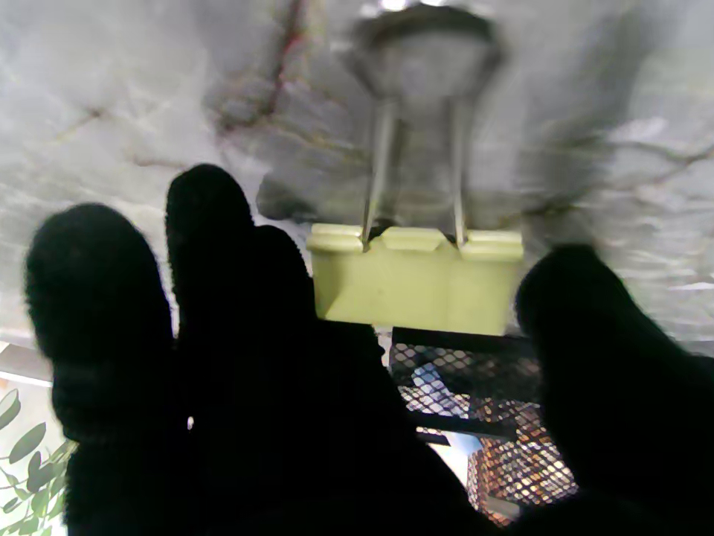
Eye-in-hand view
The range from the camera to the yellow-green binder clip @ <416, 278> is 0.109 meters.
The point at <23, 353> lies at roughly 0.601 meters from the camera.
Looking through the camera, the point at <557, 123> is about 0.066 meters away.
